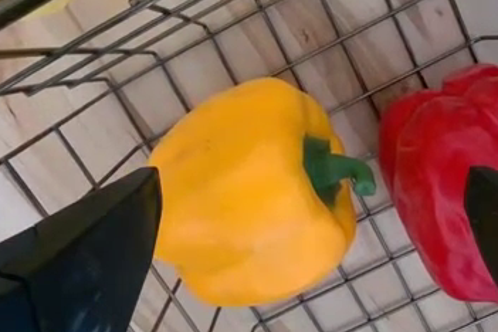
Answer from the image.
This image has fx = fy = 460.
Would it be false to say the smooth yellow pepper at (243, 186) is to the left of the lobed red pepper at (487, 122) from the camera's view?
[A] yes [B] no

[B]

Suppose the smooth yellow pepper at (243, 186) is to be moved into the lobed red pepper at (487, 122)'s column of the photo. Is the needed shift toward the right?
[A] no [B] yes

[B]

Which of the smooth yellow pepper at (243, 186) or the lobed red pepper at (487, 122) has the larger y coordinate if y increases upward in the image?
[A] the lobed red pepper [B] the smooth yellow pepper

[A]

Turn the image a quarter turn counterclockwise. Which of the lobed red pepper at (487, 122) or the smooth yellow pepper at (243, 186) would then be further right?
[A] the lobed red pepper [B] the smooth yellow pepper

[B]

